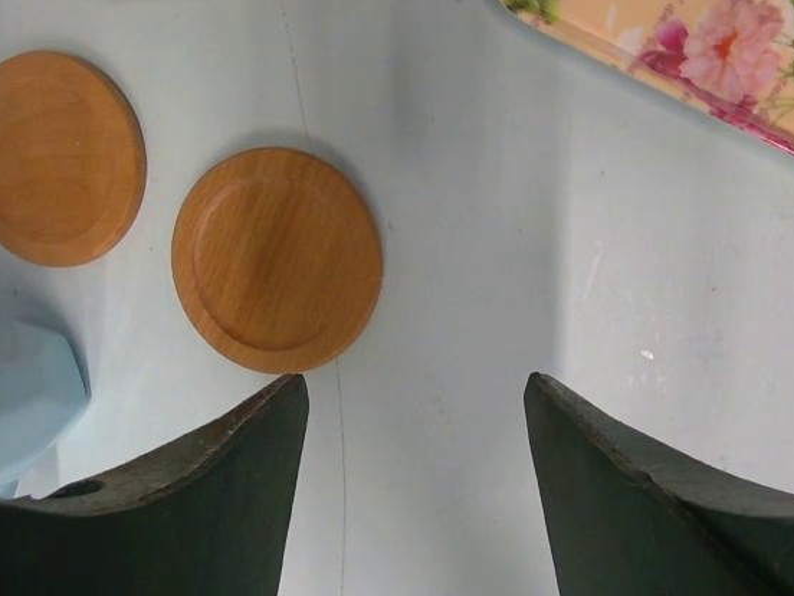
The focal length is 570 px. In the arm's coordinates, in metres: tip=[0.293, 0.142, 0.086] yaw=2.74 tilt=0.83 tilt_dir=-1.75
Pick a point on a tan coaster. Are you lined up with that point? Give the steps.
Tan coaster: at (276, 245)
Spot straight below the gripper: (459, 353)
Offset right in the image ~ -0.071 m
Offset up in the image ~ 0.043 m
Image right, in the arm's axes = (cos(yaw), sin(yaw)) = (cos(2.74), sin(2.74)) = (-0.920, 0.391)
Image up, in the arm's axes = (-sin(yaw), cos(yaw)) = (-0.391, -0.920)
Move = offset right * image right + offset up * image up = -0.071 * (-0.920, 0.391) + 0.043 * (-0.391, -0.920) = (0.049, -0.067) m
Target = tip + move = (0.293, 0.142) + (0.049, -0.067) = (0.342, 0.075) m
Distance to move = sqrt(0.049**2 + (-0.067)**2) = 0.083 m
Lined up (within 0.02 m)? 0.083 >= 0.02, so no
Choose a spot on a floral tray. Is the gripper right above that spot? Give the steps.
Floral tray: at (768, 53)
Spot straight below the gripper: (459, 353)
Offset right in the image ~ 0.103 m
Offset up in the image ~ 0.101 m
Image right, in the arm's axes = (cos(yaw), sin(yaw)) = (cos(2.74), sin(2.74)) = (-0.920, 0.391)
Image up, in the arm's axes = (-sin(yaw), cos(yaw)) = (-0.391, -0.920)
Move = offset right * image right + offset up * image up = 0.103 * (-0.920, 0.391) + 0.101 * (-0.391, -0.920) = (-0.134, -0.053) m
Target = tip + move = (0.293, 0.142) + (-0.134, -0.053) = (0.159, 0.089) m
Distance to move = sqrt((-0.134)**2 + (-0.053)**2) = 0.144 m
Lined up (within 0.02 m)? 0.144 >= 0.02, so no
